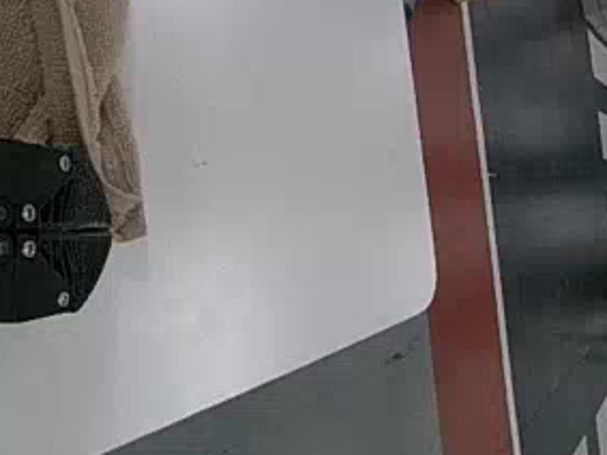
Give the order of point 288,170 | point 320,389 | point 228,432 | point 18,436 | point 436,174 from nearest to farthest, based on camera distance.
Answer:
point 18,436 < point 288,170 < point 228,432 < point 320,389 < point 436,174

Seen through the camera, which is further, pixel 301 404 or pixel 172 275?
pixel 301 404

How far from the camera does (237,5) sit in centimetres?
30.8

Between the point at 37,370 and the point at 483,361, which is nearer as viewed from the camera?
the point at 37,370

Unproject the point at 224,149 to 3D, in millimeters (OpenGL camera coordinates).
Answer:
(-50, 49, -288)

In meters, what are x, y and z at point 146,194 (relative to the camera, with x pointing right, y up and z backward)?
(-0.085, 0.018, -0.246)

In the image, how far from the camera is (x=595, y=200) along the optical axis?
504.0 centimetres

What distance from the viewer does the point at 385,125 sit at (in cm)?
42.6

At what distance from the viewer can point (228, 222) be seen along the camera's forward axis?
0.286m

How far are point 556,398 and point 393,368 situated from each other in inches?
87.95

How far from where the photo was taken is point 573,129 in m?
4.620

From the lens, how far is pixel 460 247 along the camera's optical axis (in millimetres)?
2487

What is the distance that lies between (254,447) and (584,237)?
4.255m

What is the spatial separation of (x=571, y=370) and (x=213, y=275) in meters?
4.288

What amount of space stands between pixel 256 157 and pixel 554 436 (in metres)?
3.847

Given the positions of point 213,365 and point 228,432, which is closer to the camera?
point 213,365

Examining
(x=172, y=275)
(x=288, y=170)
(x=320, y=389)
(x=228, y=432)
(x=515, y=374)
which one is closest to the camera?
(x=172, y=275)

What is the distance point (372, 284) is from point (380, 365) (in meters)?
1.562

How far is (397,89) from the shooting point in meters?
0.448

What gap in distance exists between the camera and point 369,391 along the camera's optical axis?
5.838 feet

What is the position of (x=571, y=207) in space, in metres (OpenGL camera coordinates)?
(2.346, 0.179, -4.278)

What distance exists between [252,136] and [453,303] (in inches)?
88.62

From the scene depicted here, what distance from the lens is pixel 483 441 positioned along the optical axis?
8.250 feet
